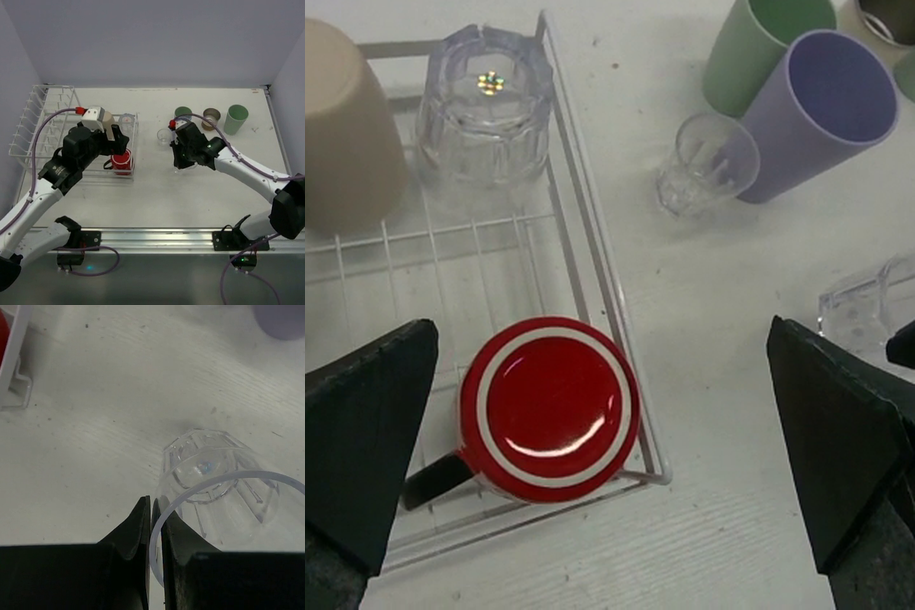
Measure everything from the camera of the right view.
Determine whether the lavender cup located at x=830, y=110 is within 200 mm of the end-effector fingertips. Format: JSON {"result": false}
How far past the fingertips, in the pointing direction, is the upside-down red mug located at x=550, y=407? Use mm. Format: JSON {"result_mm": 39}
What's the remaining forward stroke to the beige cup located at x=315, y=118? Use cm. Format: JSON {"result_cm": 12.5}
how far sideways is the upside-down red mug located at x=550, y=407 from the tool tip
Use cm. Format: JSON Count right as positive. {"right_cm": -2.6}
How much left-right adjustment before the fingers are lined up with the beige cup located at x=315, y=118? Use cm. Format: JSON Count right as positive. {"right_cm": -12.3}
